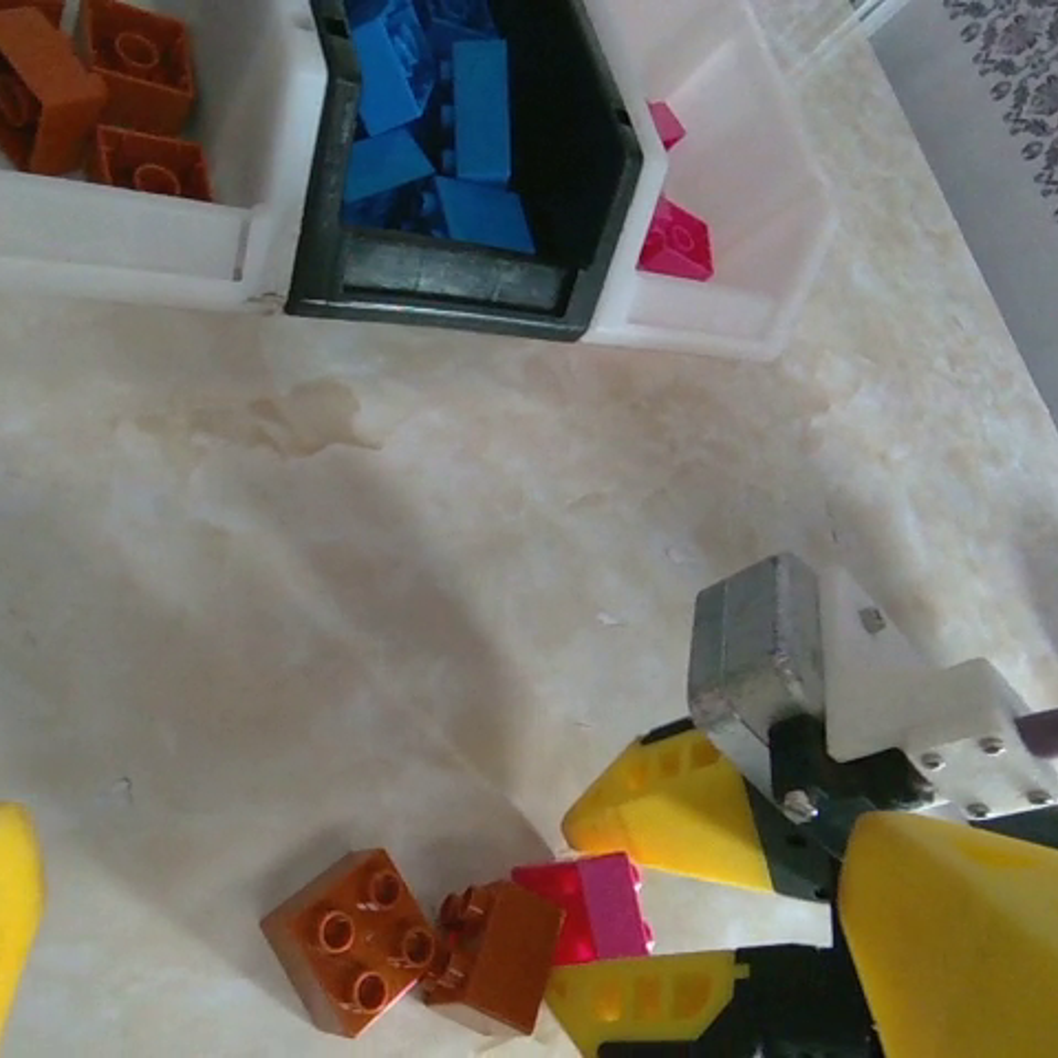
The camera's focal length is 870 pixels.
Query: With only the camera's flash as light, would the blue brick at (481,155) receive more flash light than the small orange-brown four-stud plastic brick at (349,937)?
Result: no
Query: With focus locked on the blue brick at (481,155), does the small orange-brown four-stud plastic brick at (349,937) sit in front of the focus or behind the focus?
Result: in front of the focus
